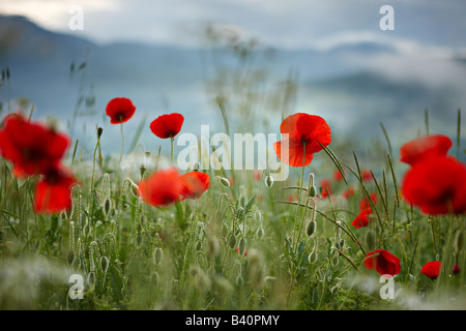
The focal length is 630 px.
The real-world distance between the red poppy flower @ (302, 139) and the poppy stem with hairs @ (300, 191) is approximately 6.7 centimetres.
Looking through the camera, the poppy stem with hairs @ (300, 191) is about 77.6 centimetres away.
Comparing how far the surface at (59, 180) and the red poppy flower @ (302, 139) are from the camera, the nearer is the surface at (59, 180).
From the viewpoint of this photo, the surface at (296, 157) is 81.9 centimetres away.
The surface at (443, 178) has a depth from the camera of 60.7 centimetres.
